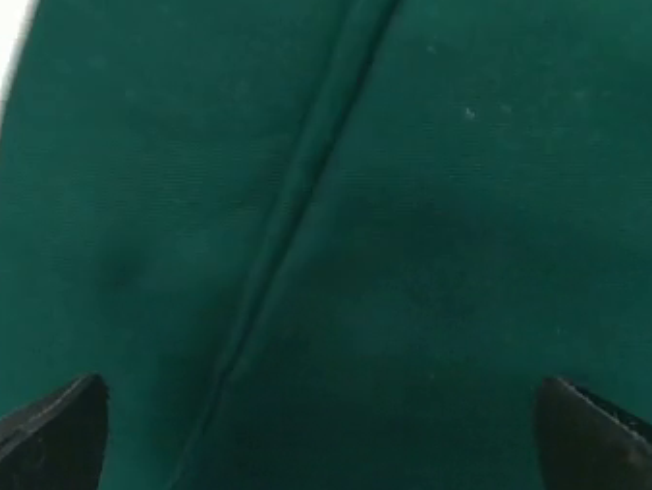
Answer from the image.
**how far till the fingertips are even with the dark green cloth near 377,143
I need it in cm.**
about 4.3 cm

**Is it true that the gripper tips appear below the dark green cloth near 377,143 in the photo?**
yes

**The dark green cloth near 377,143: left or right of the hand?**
right

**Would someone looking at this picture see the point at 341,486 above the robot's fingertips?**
no

